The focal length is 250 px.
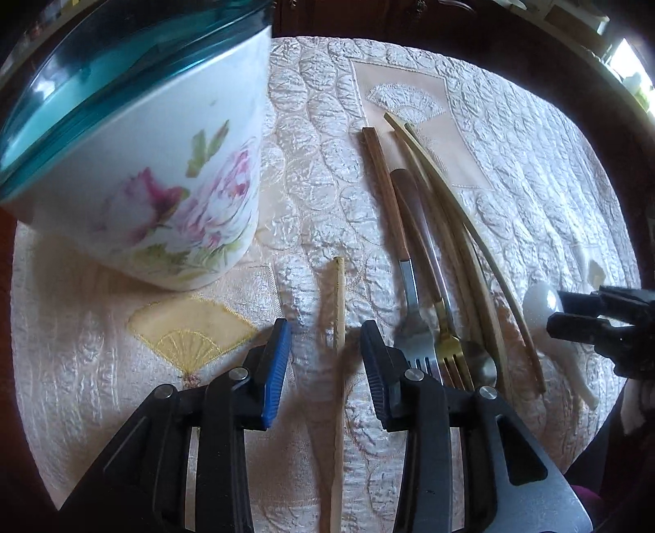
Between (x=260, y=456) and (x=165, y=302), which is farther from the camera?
(x=165, y=302)

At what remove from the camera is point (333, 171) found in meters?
0.158

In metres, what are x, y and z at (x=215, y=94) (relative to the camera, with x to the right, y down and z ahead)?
(-0.024, -0.039, 0.043)

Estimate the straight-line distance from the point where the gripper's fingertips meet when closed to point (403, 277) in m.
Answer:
0.053

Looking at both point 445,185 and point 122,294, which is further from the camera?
point 445,185

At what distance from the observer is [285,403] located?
0.346 ft

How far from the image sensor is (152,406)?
5.9 centimetres

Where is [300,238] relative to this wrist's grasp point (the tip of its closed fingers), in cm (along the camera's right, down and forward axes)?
(-1.3, -5.1, 0.8)

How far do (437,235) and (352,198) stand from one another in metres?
0.059

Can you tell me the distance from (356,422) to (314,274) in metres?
0.079

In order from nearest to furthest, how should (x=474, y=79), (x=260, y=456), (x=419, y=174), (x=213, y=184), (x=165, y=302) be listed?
(x=213, y=184), (x=260, y=456), (x=165, y=302), (x=419, y=174), (x=474, y=79)

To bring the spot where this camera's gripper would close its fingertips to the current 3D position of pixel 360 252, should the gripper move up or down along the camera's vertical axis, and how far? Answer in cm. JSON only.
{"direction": "up", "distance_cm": 4.3}

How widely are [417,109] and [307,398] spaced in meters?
0.238

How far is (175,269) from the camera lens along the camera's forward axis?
0.090 metres

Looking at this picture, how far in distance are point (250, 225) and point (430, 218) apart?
112 mm

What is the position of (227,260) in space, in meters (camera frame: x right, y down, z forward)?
(-0.048, -0.004, 0.118)

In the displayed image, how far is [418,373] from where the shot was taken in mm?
76

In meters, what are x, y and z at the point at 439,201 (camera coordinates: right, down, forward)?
(0.079, -0.045, 0.156)

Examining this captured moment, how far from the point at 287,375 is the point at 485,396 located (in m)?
0.086

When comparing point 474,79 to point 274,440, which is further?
point 474,79

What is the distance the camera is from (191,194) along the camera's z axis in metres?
0.061

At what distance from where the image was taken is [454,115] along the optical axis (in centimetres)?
18.9

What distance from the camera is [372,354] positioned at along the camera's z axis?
94mm

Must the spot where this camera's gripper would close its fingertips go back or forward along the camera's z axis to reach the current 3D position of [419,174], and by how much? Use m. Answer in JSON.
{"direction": "forward", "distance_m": 0.033}

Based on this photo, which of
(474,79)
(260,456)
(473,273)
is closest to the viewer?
(260,456)

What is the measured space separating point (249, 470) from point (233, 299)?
8.9cm

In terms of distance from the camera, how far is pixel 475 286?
137 mm
